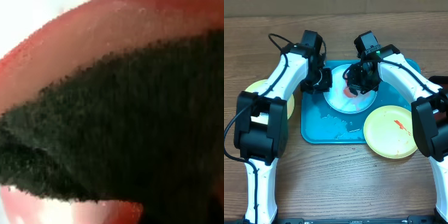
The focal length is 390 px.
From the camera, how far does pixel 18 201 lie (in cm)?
13.6

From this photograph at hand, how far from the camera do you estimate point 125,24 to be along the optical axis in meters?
0.085

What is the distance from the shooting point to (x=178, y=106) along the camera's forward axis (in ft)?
0.262

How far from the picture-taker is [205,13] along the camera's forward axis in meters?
0.079

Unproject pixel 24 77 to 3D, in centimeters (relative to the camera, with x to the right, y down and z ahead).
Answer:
(-2.1, -0.9, 10.2)

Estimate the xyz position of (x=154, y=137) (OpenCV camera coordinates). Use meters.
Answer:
(0.009, 0.005, 0.082)

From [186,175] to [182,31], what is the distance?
0.029 meters

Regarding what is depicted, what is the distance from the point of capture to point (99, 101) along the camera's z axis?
0.087m

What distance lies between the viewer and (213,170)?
8.1cm

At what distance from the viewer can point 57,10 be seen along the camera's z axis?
0.101 m

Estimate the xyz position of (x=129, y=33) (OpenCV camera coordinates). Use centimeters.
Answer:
(0.4, -1.7, 8.4)

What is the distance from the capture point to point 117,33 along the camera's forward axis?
86 millimetres

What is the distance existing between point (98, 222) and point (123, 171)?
0.136ft

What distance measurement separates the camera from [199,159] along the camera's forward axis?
7.9 centimetres
